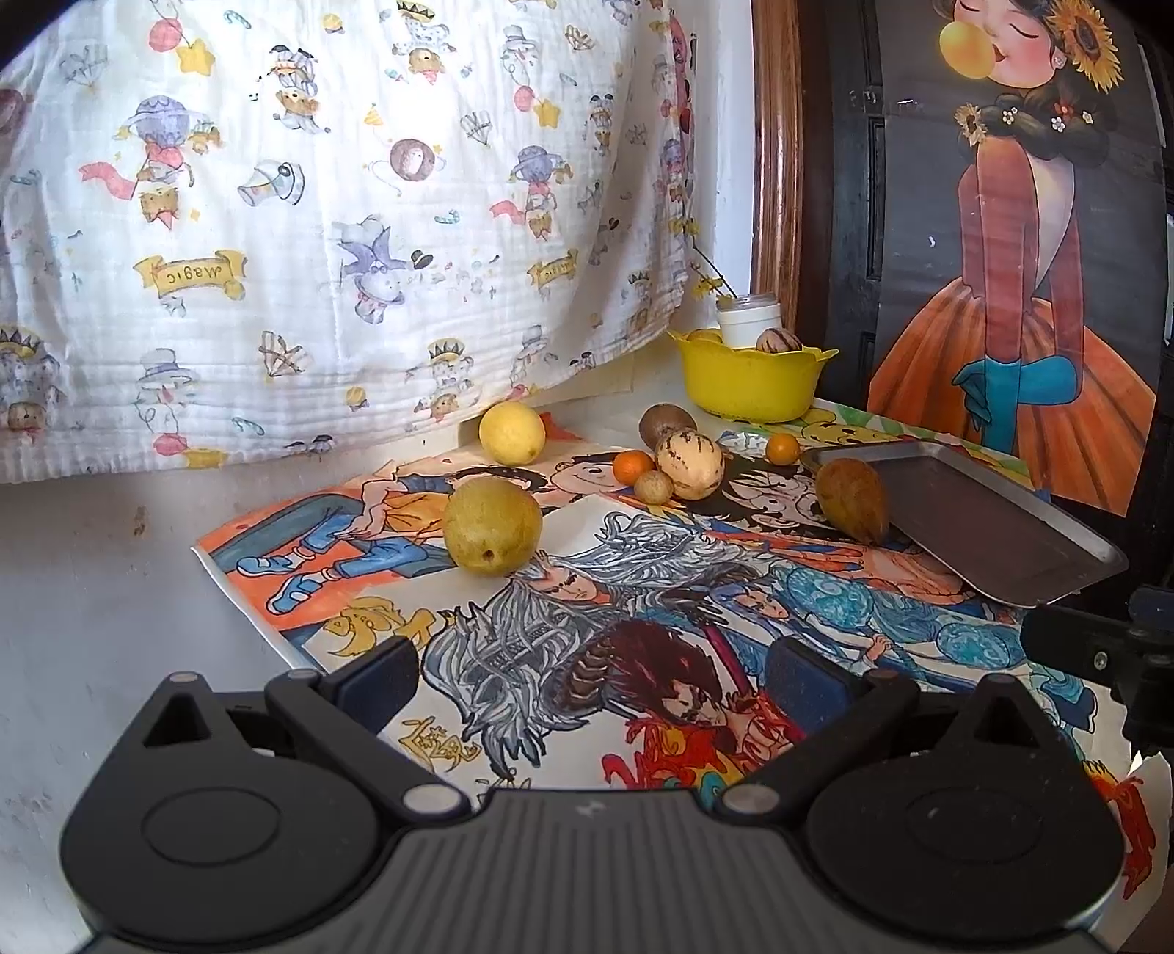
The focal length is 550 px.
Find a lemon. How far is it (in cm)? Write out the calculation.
Location: (511, 432)
Edge pixels: (479, 434), (544, 434)
Apparent span = 544 - 479 = 65 px
Physical span: about 5.7 cm
Depth = focal length * physical span / apparent span = 550 * 5.7 / 65 = 48.2 cm
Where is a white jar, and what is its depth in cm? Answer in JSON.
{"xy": [743, 319], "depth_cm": 61.1}
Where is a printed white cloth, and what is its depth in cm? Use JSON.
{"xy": [283, 227], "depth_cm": 26.6}
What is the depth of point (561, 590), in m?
0.29
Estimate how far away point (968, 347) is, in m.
0.77
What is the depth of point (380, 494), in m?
0.39
